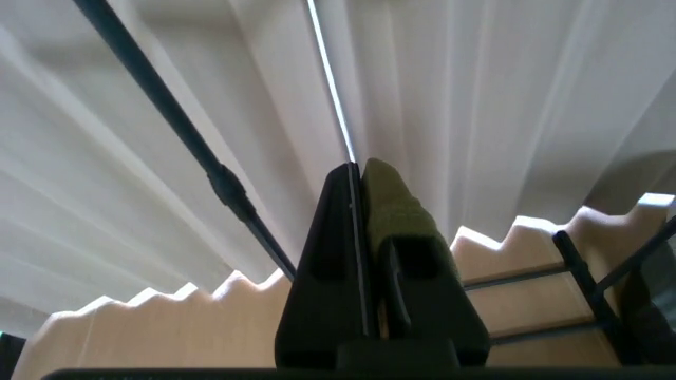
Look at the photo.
* **the point at (54, 282) vs the point at (282, 34) farther:** The point at (54, 282)
* **the point at (650, 211) z-depth:** 40.4 inches
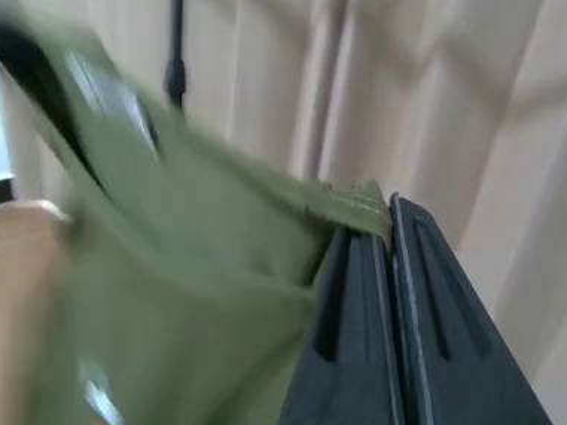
* **the point at (540, 171) vs the point at (414, 189) farther:** The point at (414, 189)
* **the point at (0, 278) z-depth:** 63.1 inches
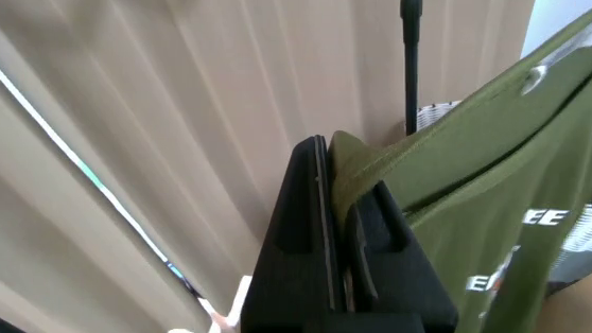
* **the point at (501, 22) vs the point at (98, 69) farther:** The point at (501, 22)
* **the point at (354, 108) z-depth:** 36.1 inches
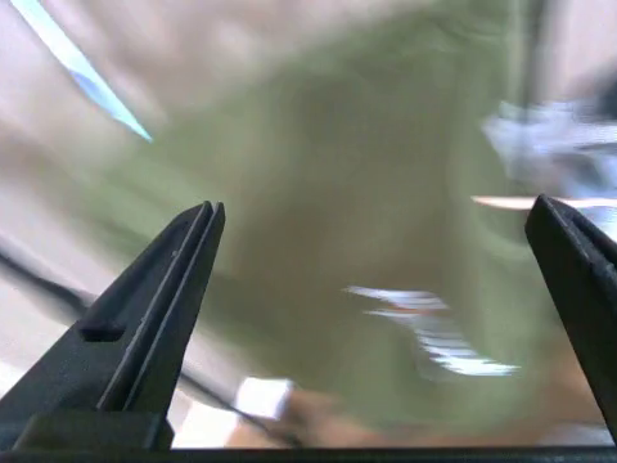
* **the point at (115, 156) vs the point at (70, 50) farther:** The point at (115, 156)
* **the point at (321, 21) z-depth:** 26.8 inches
